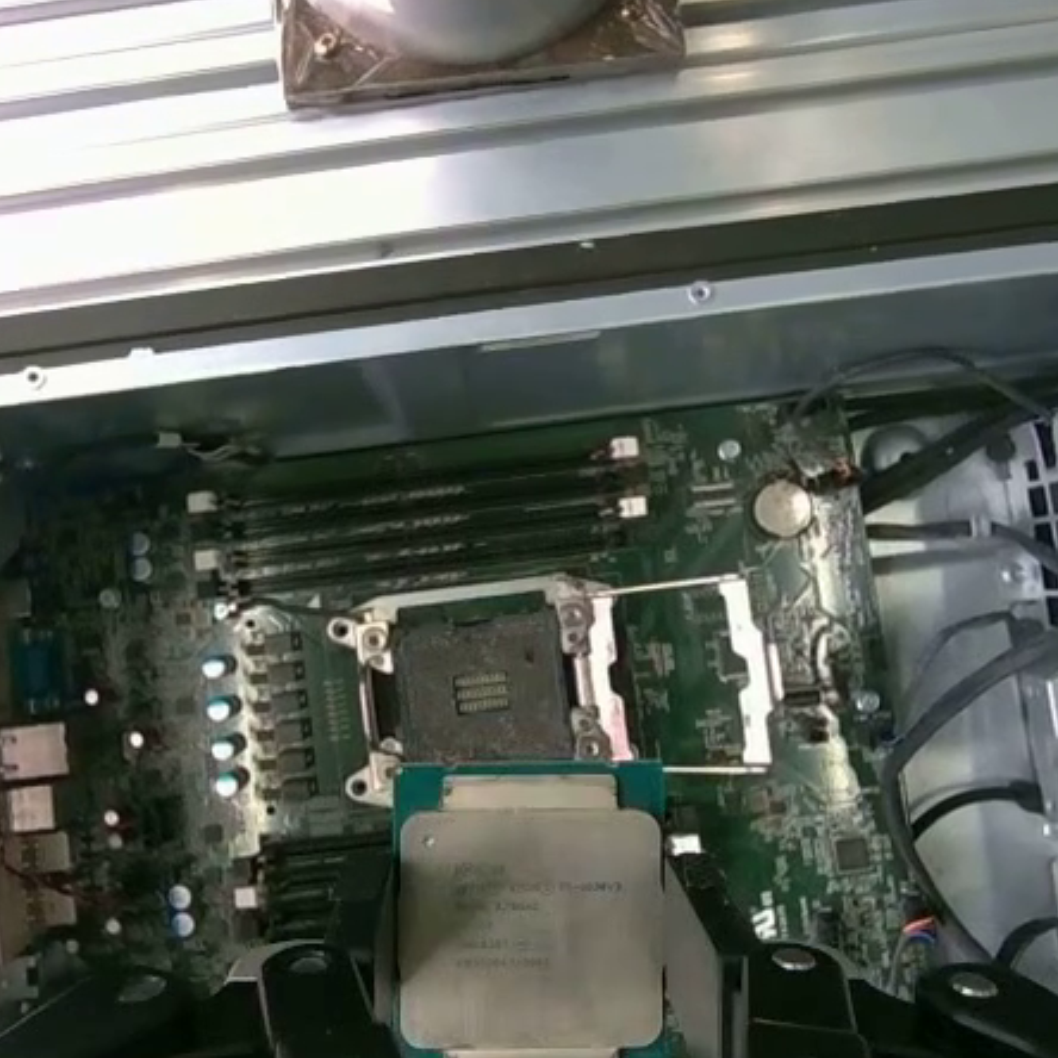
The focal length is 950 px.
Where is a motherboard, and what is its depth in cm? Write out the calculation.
Location: (256, 632)
Opposite edges: (12, 699), (886, 690)
Size in the image = sqrt((886 - 12)**2 + (699 - 690)**2) = 874 px
Real size ~ 30.5 cm
Depth = focal length * real size / size in the image = 950 * 30.5 / 874 = 33.2 cm
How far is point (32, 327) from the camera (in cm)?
19.5
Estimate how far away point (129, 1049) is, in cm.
9.6
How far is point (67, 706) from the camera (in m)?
0.327
